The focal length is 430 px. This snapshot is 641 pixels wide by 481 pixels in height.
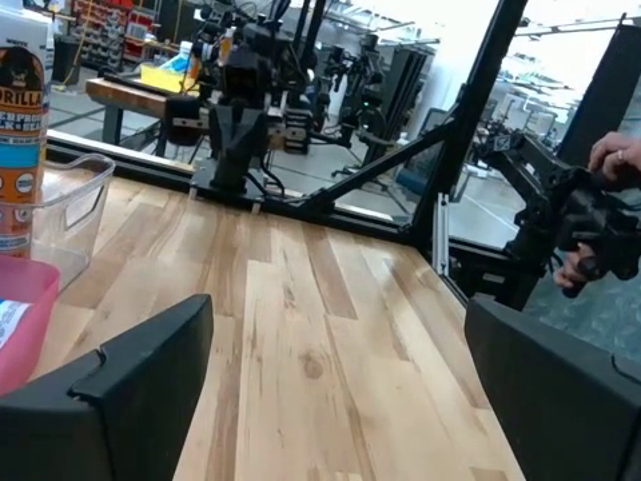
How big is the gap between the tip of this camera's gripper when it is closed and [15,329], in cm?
26.1

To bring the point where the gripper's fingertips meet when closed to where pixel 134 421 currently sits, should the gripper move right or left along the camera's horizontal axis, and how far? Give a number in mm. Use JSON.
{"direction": "left", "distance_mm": 37}

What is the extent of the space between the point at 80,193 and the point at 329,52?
313.4cm

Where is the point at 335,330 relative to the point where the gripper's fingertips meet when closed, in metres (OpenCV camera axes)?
(0.009, 0.081, 0.373)

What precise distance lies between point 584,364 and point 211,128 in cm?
54.2

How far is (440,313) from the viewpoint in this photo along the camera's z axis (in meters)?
0.615

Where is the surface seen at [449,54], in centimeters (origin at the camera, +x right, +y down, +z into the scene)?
(122.1, -177.1, 413.2)

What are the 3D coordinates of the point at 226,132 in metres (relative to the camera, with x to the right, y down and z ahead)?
(-0.118, -0.134, 0.537)

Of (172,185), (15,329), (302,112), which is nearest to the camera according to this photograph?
(15,329)

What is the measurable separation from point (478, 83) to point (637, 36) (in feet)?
8.421

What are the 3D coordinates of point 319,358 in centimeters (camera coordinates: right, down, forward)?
(-0.1, 11.6, 42.4)

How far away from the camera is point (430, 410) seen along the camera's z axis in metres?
0.402

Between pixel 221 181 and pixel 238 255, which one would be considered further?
pixel 221 181

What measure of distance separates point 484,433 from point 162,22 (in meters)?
4.131

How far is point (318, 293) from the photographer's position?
0.556m

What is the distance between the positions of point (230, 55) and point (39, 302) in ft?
1.250

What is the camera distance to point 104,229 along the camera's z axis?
542 millimetres

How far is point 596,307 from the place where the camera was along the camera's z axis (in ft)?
11.136

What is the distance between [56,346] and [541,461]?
0.356 metres

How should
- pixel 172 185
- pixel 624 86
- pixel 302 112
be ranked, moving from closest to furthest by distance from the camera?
pixel 302 112, pixel 172 185, pixel 624 86

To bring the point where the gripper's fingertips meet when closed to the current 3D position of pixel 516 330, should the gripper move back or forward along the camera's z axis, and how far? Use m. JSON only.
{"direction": "back", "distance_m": 0.023}

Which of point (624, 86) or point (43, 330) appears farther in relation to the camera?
point (624, 86)

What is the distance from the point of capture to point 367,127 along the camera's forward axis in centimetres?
341.4

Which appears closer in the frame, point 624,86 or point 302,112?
point 302,112

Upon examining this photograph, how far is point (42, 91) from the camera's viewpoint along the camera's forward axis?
346mm

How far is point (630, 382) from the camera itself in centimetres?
6.5

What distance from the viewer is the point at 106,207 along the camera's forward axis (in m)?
0.605
